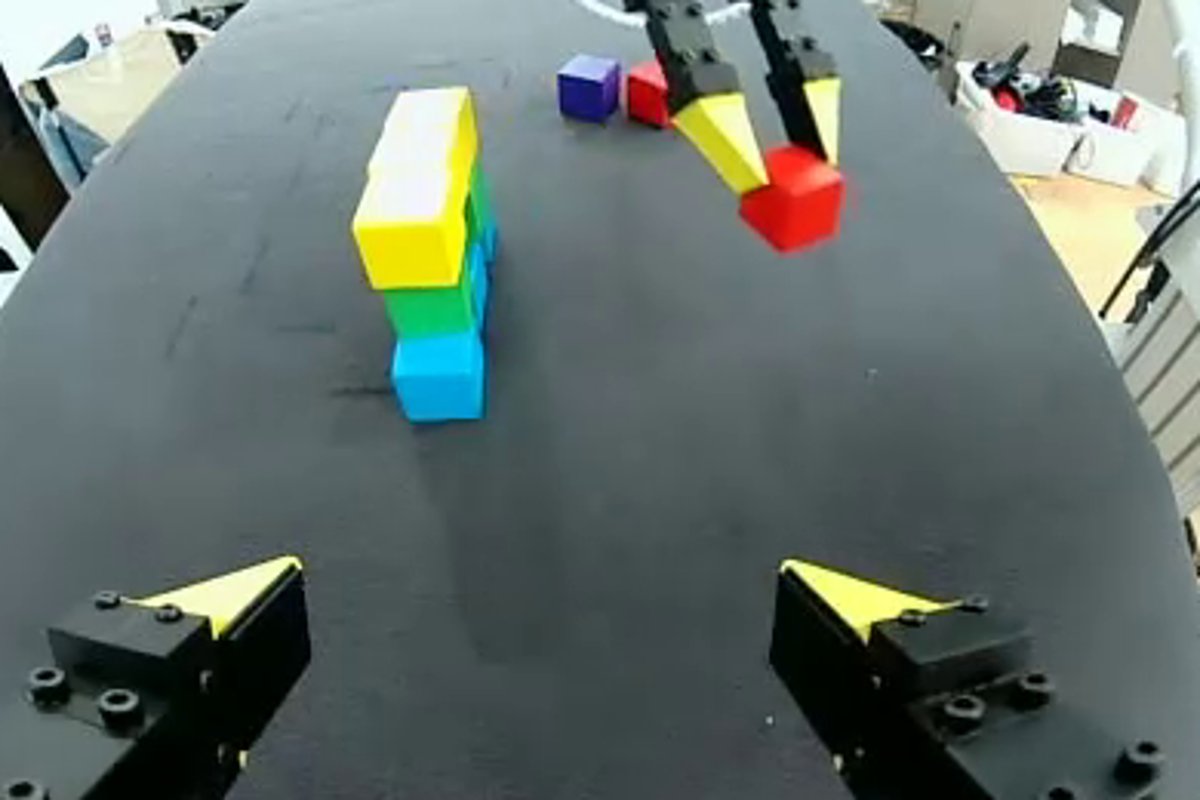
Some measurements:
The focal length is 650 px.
Estimate the blue end cube at (435, 367)'s real width, not how big it looks in the image.
A. 6.4 centimeters
B. 3.4 centimeters
=> B.
Estimate the distance between the camera and the small purple cube at (586, 87).
A. 178.7 centimeters
B. 82.3 centimeters
C. 37.9 centimeters
=> C.
nearer the camera? the yellow cube at (407, 226) or the blue end cube at (435, 367)
A. the yellow cube
B. the blue end cube
=> A.
What's the distance from my viewpoint to the red cube at (798, 210)?
A. 39.0 centimeters
B. 23.0 centimeters
=> B.
